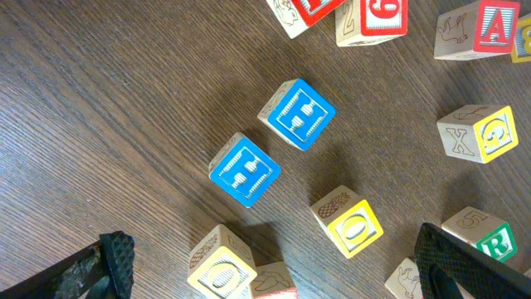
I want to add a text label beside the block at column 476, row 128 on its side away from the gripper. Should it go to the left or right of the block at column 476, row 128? Right
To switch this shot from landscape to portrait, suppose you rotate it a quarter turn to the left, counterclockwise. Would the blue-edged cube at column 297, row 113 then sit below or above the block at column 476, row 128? Below
